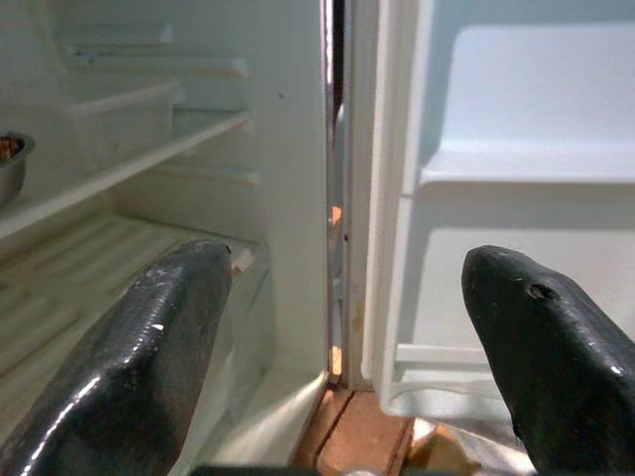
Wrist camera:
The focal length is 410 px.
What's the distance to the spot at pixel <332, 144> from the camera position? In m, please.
0.413 meters
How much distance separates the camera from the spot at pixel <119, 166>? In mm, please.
313 millimeters
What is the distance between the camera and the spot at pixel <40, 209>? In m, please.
0.254 meters
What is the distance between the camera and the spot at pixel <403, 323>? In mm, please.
520 millimeters
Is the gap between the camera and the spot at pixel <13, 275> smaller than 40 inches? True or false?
true
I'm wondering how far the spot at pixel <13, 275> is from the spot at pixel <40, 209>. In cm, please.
27.4 centimeters
